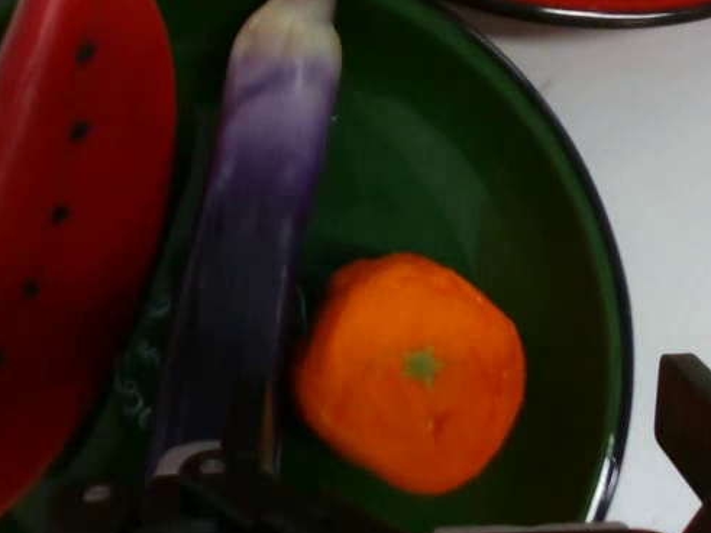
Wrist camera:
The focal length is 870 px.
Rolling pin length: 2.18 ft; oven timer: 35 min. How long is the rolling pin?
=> 2.18 ft
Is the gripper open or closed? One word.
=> Open
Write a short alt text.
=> Colorful produce on a green plate, seen from above by a gripper camera.
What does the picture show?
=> A green plate with a dark rim on a white surface holds a purple eggplant, an orange fruit and a red watermelon-like item with black spots, with dark gripper parts at the edges.
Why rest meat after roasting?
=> Resting lets the juices settle back through the meat so it stays moist when sliced.
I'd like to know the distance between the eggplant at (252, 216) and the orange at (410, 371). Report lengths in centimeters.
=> 5.3
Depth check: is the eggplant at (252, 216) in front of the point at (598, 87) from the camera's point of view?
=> yes
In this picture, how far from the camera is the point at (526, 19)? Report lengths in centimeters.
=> 24.0
